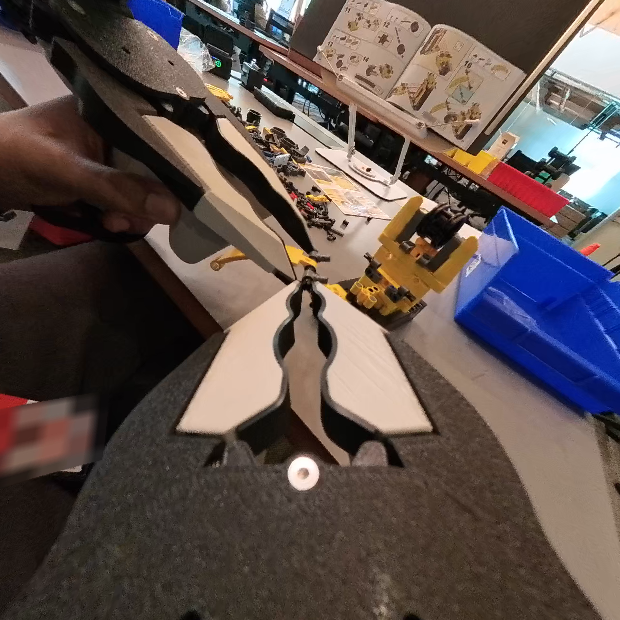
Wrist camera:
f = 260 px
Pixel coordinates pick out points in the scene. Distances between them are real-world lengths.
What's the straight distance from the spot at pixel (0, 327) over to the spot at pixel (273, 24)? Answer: 409.4 centimetres
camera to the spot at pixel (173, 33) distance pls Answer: 52.8 centimetres
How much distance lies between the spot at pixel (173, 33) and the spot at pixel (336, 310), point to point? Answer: 75.7 centimetres
